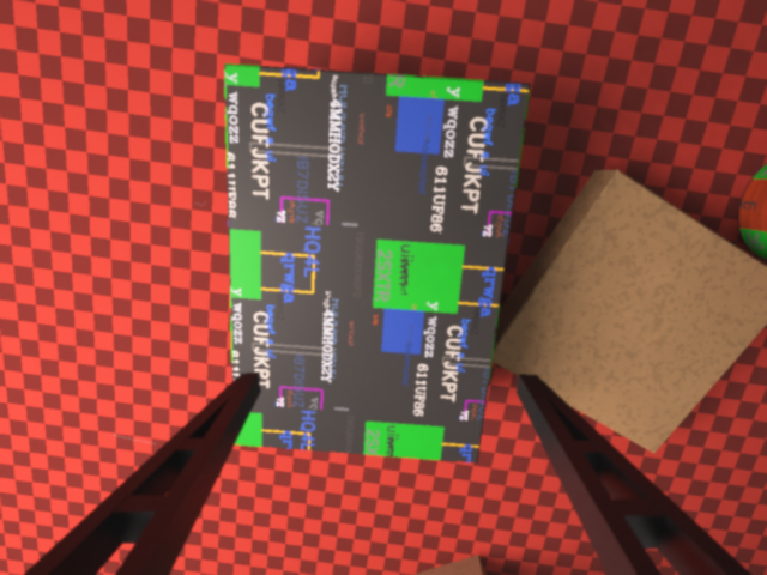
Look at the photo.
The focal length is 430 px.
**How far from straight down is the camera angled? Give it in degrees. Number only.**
14

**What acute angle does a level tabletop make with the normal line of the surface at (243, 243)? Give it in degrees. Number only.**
90

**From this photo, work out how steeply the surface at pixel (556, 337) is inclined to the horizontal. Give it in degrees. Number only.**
0

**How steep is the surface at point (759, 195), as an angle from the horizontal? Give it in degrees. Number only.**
90

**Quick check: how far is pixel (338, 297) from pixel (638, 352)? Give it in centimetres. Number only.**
14

